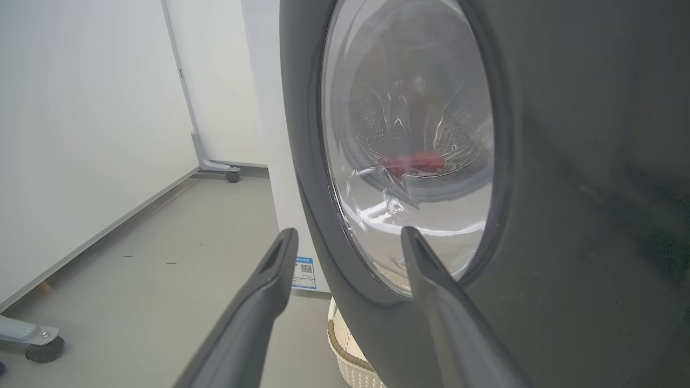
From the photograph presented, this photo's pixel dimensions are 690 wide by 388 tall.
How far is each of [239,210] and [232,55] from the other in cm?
54.7

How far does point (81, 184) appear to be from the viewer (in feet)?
2.17

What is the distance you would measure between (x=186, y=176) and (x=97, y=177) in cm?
35.4

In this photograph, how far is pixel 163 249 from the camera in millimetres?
776

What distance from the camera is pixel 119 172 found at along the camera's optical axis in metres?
0.77

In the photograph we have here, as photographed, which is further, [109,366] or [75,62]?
[75,62]

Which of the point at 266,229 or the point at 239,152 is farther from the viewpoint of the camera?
the point at 239,152

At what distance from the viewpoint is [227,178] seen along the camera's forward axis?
1149 millimetres

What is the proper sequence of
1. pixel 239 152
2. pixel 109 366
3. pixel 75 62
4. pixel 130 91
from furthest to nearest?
1. pixel 239 152
2. pixel 130 91
3. pixel 75 62
4. pixel 109 366

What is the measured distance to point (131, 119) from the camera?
78.6cm

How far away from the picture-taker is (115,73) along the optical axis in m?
0.71

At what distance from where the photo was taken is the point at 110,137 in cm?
73.0

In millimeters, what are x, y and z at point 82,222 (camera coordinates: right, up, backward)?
(-706, -85, -678)

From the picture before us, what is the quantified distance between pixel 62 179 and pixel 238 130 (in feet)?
1.80

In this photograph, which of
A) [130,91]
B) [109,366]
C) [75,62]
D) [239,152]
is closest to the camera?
[109,366]

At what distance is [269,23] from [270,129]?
152 millimetres

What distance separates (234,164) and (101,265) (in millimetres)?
566

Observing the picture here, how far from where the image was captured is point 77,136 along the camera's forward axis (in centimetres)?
64.0

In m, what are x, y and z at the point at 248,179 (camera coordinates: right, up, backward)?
(-0.427, 0.048, -1.165)

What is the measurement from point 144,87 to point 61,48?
0.787ft

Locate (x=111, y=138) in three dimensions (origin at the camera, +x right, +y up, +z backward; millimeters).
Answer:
(-673, 153, -732)

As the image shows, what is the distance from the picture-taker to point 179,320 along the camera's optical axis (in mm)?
570
